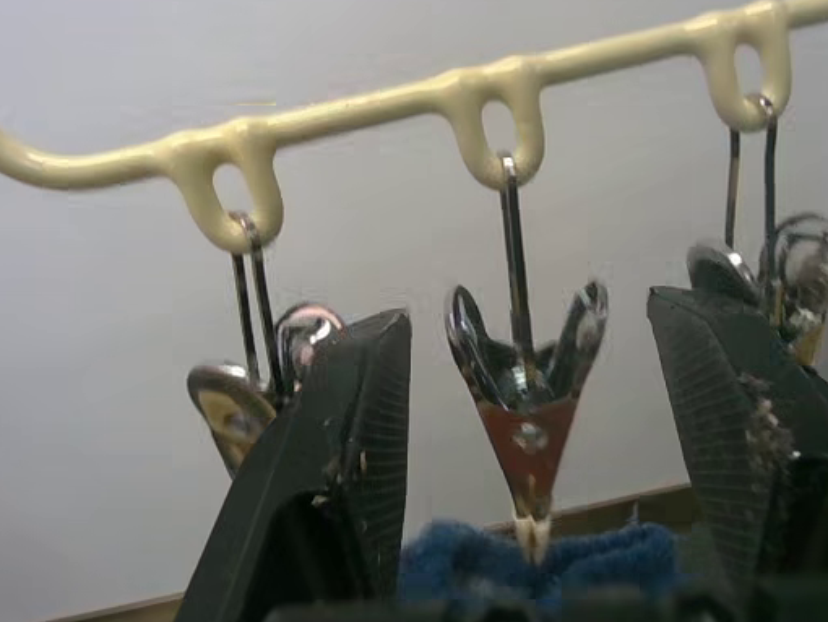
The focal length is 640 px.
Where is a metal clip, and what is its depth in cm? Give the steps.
Location: (525, 388)
Edges: (448, 338), (586, 375)
Span in pixels = √((586 - 448)² + (375 - 338)²) = 143 px
Real span ≈ 2.5 cm
Distance = focal length · real span / span in pixels = 640 · 2.5 / 143 = 11.2 cm
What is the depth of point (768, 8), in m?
0.131
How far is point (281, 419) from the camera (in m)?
0.074
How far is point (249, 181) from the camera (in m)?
0.118
